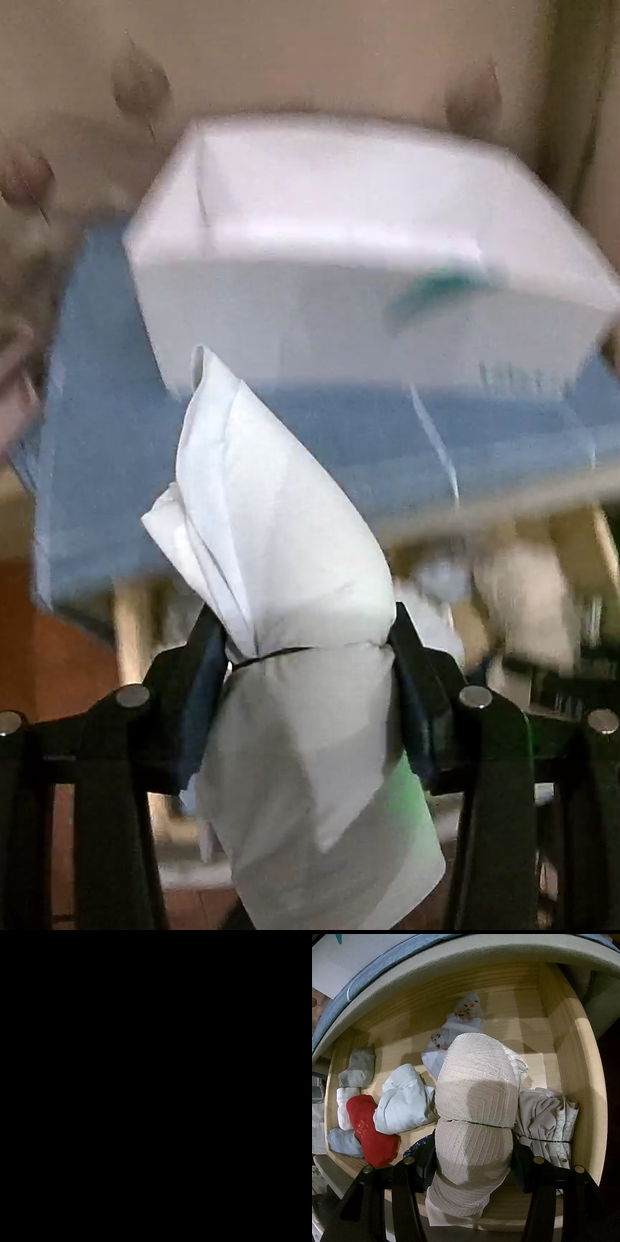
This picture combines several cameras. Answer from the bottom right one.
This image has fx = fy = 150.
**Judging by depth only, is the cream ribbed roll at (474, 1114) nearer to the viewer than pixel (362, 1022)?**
Yes.

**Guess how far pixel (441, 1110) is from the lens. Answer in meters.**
Along the camera's viewing axis, pixel (441, 1110) is 0.104 m out.

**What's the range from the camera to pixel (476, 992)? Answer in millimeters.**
In camera coordinates, pixel (476, 992) has a depth of 191 mm.

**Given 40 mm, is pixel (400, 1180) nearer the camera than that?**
No.

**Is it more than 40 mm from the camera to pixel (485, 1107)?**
Yes.

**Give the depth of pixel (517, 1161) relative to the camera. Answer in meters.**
Seen from the camera, pixel (517, 1161) lies at a depth of 0.084 m.

